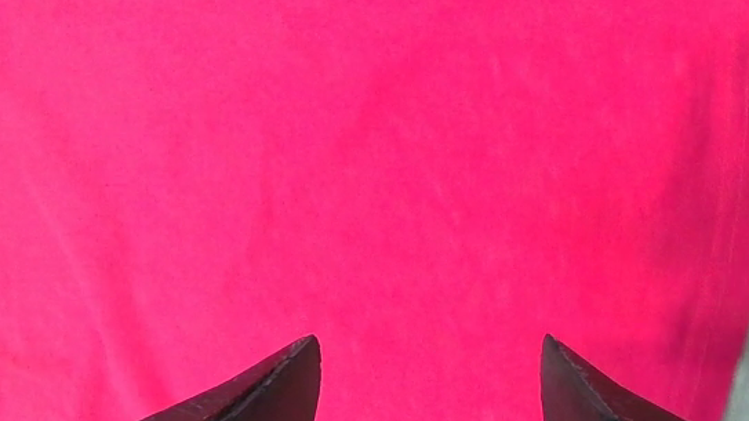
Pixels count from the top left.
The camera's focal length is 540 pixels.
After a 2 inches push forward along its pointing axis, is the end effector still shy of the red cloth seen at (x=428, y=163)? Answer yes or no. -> yes
